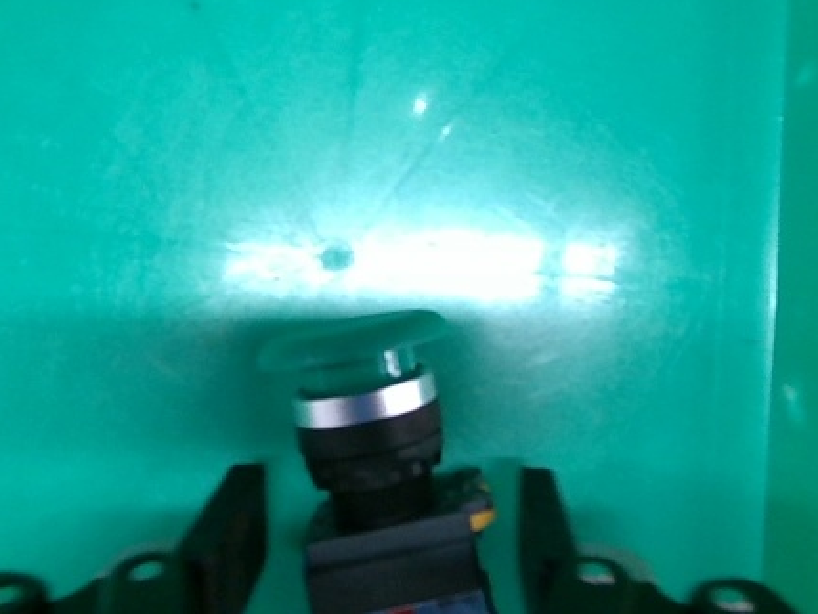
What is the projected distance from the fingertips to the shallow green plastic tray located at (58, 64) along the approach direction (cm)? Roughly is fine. 2 cm
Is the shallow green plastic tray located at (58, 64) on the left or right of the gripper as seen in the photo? left
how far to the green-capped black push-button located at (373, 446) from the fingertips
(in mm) 31 mm
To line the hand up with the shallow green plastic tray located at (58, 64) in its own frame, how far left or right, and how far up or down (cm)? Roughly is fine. left 8 cm / up 10 cm
